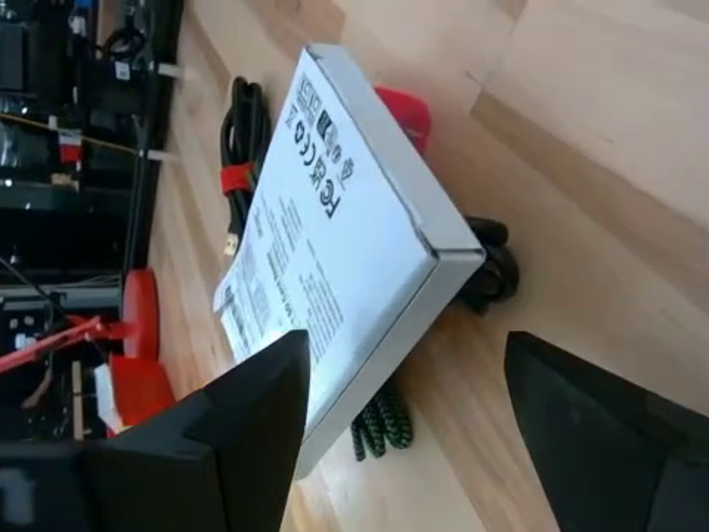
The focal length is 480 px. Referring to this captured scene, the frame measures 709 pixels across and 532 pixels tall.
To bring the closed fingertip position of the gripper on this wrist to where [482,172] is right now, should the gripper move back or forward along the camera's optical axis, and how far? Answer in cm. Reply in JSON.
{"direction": "forward", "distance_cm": 3.6}

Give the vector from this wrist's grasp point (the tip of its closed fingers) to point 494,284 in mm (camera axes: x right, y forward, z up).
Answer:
(25, 21, 15)

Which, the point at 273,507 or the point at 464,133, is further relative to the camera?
the point at 464,133

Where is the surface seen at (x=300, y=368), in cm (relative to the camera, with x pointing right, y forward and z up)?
(-1.1, 9.6, -2.1)

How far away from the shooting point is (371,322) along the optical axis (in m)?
0.11

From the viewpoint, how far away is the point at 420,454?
0.553 ft

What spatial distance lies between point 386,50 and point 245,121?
12.5 cm

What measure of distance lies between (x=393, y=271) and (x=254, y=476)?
0.05 m

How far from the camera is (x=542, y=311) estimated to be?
0.13 meters

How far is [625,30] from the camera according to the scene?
0.352ft

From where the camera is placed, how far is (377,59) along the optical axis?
0.641ft

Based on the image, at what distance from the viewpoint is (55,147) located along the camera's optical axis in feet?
13.30

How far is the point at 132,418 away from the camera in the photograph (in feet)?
1.57

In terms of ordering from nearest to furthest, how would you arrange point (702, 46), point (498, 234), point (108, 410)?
point (702, 46) < point (498, 234) < point (108, 410)

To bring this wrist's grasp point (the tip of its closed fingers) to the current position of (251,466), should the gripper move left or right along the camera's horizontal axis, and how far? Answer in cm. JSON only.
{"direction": "left", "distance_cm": 2.8}

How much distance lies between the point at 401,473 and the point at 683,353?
0.11m

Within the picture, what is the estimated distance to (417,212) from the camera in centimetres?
9.8

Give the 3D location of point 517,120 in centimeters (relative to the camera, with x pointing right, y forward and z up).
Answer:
(4.6, 13.4, 4.1)

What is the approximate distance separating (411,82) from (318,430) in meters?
0.12

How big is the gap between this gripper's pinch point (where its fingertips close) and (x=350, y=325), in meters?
0.02

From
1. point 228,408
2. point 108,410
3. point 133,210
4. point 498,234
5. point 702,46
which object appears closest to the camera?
point 228,408

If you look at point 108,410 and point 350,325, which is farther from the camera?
point 108,410

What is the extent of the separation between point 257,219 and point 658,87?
123 millimetres

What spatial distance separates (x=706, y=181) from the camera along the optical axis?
93 mm

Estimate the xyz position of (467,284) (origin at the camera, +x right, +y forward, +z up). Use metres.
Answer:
(0.032, 0.134, -0.005)

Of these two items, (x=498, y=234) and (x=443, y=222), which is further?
(x=498, y=234)

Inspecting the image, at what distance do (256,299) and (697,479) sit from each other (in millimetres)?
140
